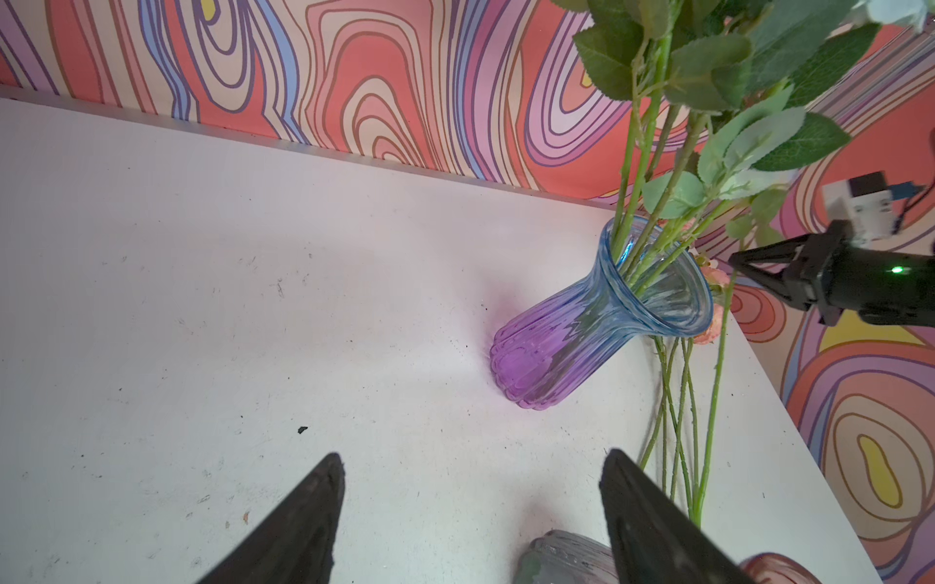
Is 290 millimetres more than the distance from the fingertips to the purple vase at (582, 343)? Return a boolean. -> True
